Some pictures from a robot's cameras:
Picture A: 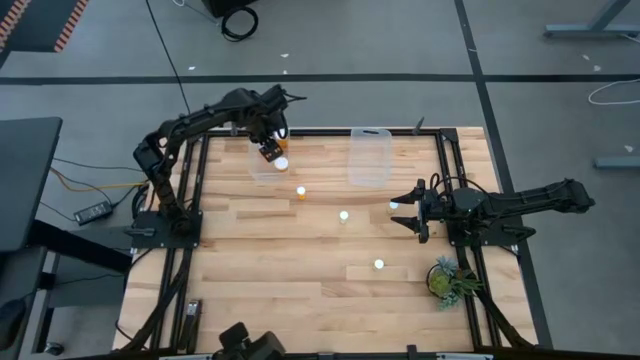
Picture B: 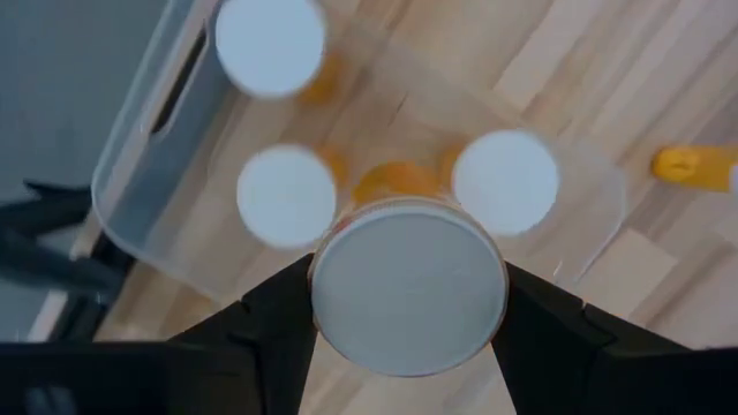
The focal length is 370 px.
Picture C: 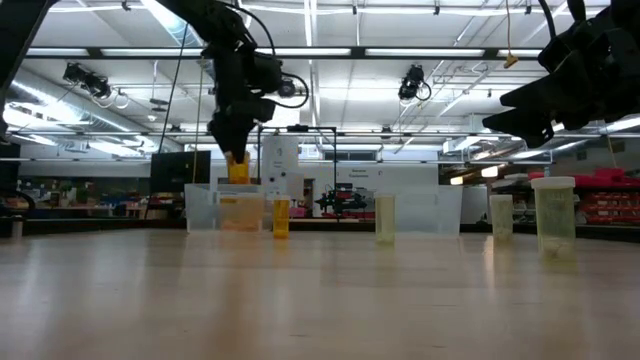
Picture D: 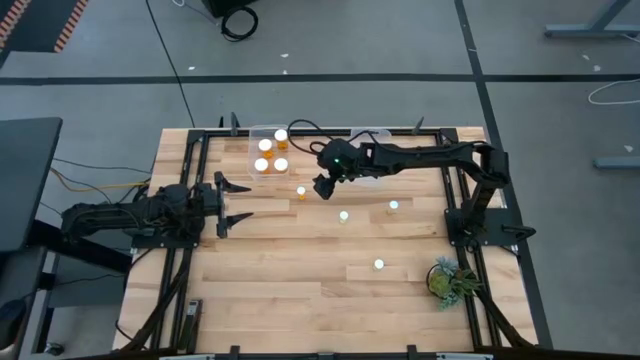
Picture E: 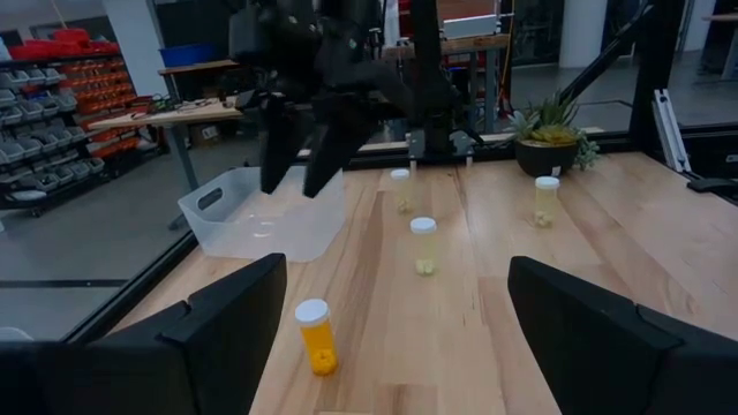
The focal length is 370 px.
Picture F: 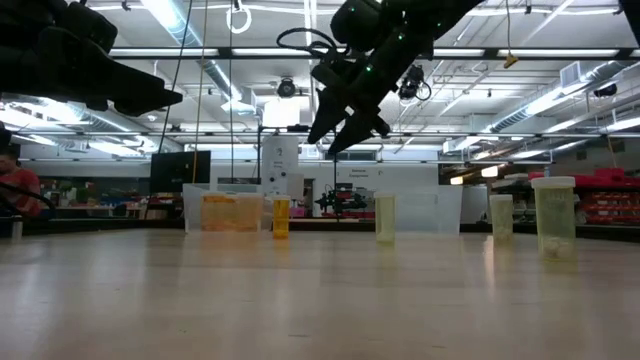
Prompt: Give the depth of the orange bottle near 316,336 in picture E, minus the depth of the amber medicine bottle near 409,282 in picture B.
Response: 214 millimeters.

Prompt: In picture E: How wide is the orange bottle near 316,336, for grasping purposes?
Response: ~22 millimeters.

